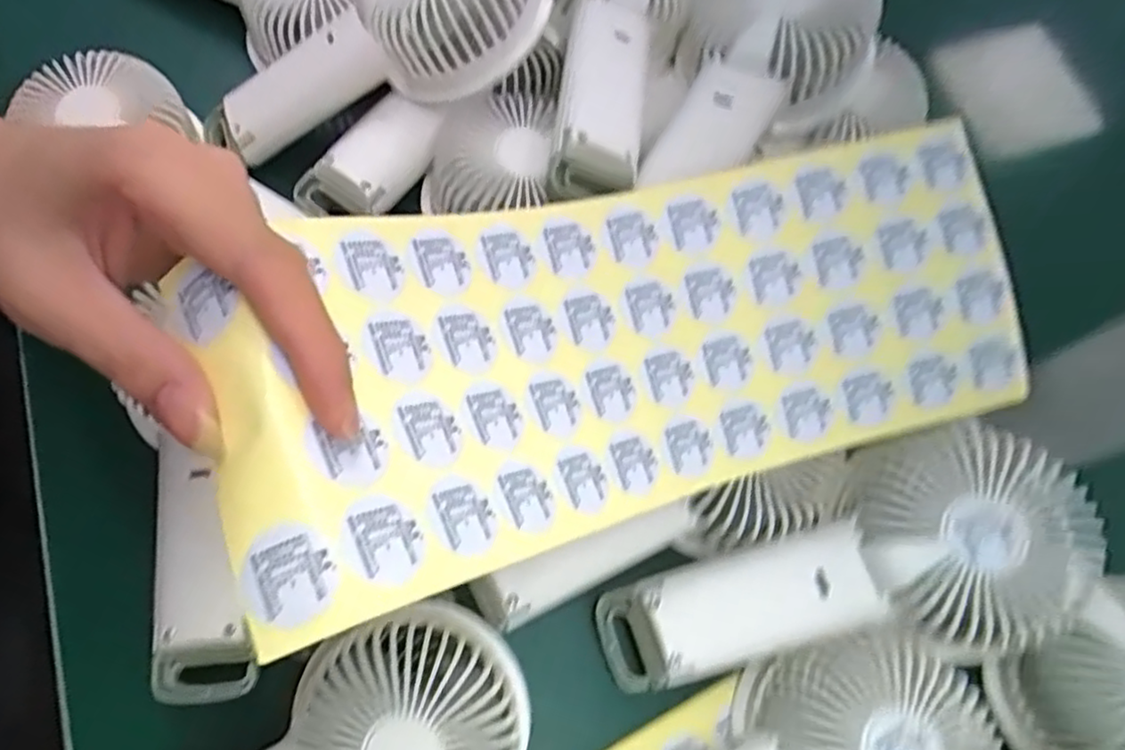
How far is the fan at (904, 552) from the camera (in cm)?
27.3
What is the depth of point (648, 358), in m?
0.20
